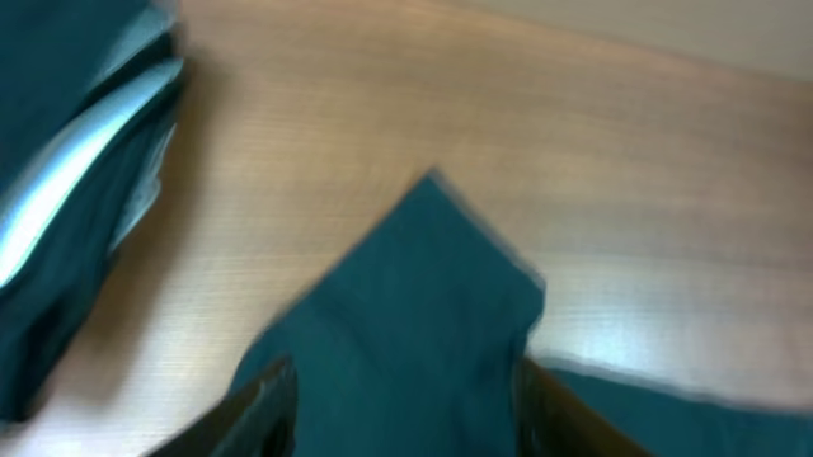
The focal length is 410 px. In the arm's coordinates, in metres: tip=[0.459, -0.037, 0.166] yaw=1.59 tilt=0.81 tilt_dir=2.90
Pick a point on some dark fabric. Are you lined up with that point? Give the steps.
Dark fabric: at (402, 334)
Going straight down, the gripper lands at: (330, 367)
Gap right in the image ≈ 0.046 m
Gap up in the image ≈ 0.021 m
Image right, in the arm's axes = (cos(yaw), sin(yaw)) = (cos(1.59), sin(1.59)) = (-0.019, 1.000)
Image up, in the arm's axes = (-sin(yaw), cos(yaw)) = (-1.000, -0.019)
Move = gap right * image right + gap up * image up = 0.046 * (-0.019, 1.000) + 0.021 * (-1.000, -0.019) = (-0.022, 0.046) m
Target = tip + move = (0.459, -0.037) + (-0.022, 0.046) = (0.437, 0.009) m
Length of the move = sqrt((-0.022)^2 + 0.046^2) = 0.051 m
Lined up (within 0.02 m)? 0.051 >= 0.02, so no
